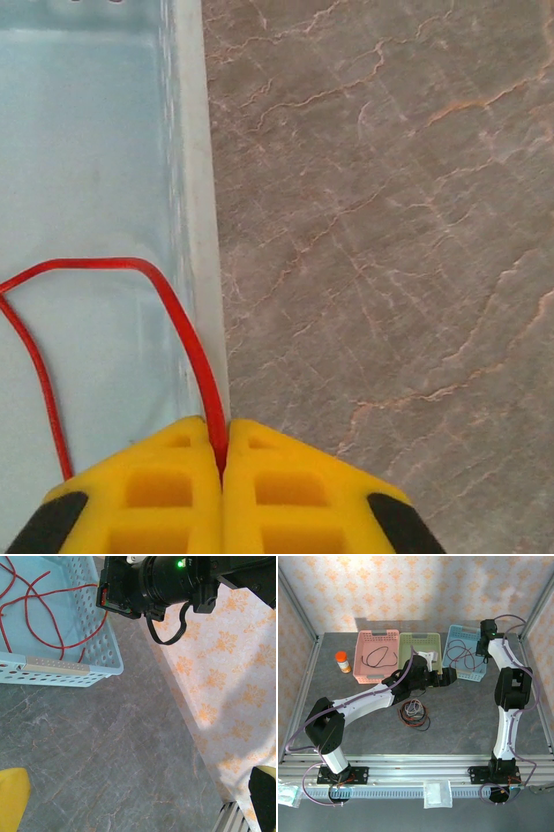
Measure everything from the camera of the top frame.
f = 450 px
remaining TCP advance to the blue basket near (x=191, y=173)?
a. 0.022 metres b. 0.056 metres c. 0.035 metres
c

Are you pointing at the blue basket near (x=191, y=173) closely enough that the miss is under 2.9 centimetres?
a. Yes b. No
b

